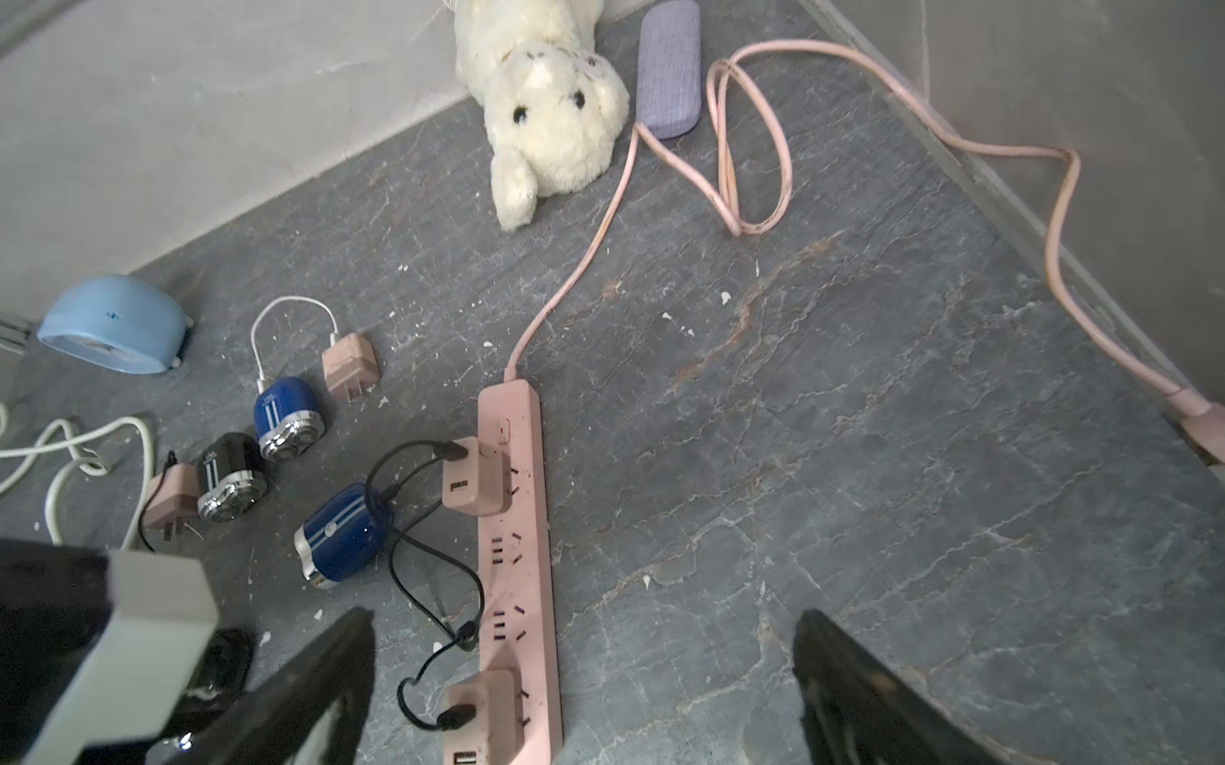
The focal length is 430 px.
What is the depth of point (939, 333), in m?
0.30
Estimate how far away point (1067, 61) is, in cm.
28.9
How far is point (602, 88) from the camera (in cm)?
38.3
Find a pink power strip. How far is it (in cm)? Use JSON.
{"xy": [512, 535], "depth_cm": 29.3}
